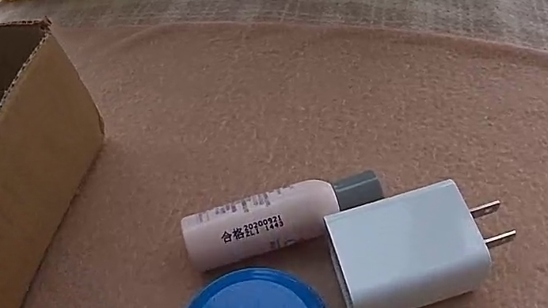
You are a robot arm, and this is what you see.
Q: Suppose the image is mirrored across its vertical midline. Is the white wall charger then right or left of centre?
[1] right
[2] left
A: [2] left
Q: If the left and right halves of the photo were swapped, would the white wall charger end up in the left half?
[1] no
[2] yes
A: [2] yes
